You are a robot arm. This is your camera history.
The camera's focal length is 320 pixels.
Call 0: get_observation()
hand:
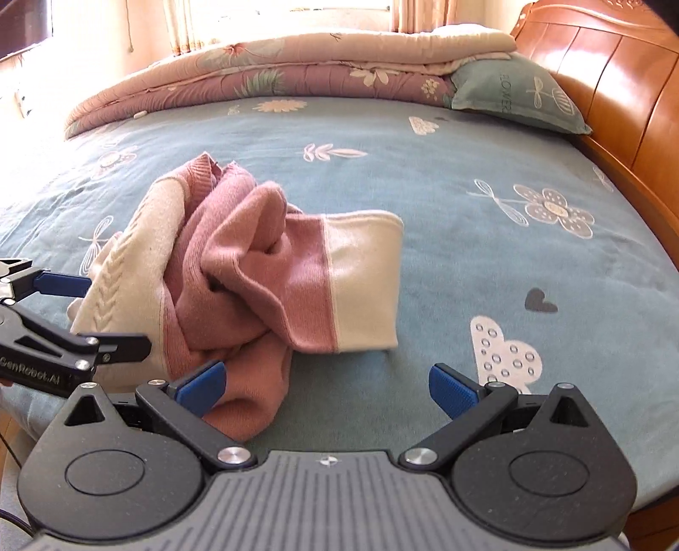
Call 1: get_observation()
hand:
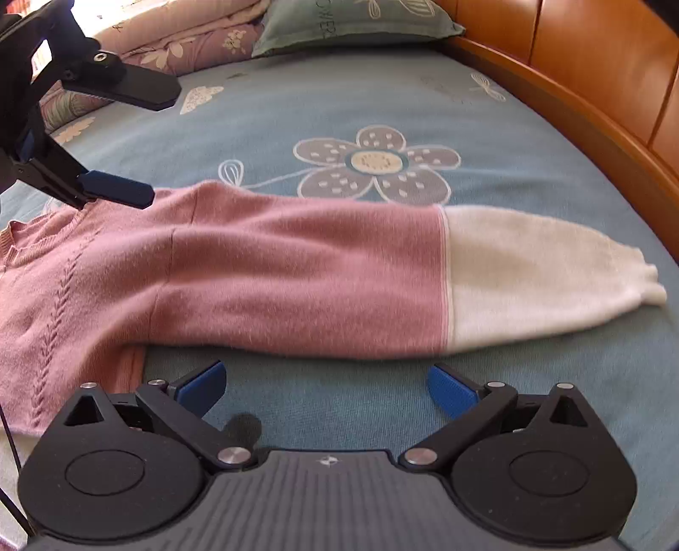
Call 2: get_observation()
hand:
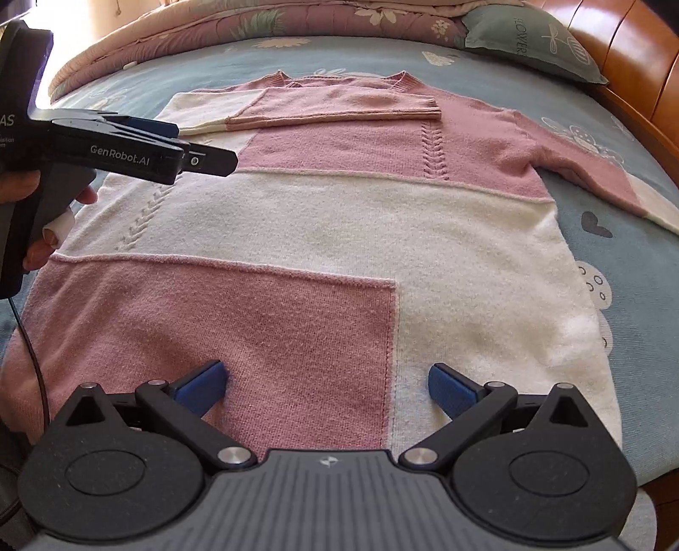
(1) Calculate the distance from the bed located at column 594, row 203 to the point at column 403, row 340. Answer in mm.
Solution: 270mm
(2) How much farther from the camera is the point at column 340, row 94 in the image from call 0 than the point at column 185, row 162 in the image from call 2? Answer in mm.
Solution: 662mm
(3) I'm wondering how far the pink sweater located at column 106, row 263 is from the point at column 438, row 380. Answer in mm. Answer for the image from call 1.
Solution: 226mm
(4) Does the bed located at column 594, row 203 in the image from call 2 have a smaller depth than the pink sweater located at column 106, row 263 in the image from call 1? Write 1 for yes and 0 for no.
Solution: 0
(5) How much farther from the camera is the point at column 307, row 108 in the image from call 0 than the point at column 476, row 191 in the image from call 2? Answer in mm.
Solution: 513mm
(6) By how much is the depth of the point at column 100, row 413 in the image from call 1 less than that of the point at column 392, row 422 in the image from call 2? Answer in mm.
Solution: 74mm
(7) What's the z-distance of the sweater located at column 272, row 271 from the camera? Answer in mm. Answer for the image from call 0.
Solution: 223mm
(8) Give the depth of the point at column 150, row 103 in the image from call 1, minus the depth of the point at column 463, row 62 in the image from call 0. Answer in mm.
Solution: -624mm
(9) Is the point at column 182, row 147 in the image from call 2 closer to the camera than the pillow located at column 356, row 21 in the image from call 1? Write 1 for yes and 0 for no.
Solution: 1
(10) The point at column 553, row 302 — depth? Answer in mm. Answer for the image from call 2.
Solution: 168mm
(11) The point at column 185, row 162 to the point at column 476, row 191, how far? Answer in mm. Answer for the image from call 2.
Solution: 210mm
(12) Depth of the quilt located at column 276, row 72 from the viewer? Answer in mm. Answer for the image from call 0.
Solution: 809mm
